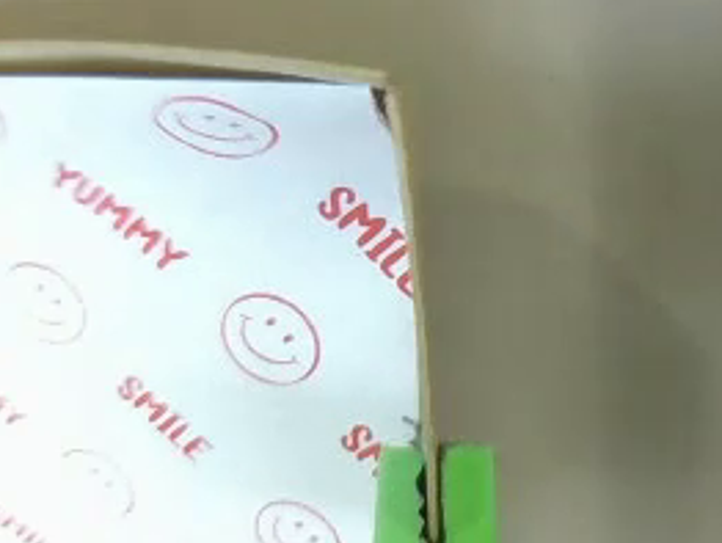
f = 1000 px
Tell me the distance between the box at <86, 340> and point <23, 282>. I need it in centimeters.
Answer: ~1.5 cm
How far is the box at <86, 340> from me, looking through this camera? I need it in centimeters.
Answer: ~16.7 cm
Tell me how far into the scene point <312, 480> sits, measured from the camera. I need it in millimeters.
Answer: ~169 mm
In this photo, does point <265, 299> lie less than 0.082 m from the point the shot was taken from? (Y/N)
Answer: N
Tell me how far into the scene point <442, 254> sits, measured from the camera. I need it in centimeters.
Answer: ~17.3 cm
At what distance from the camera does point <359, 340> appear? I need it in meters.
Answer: ~0.150 m
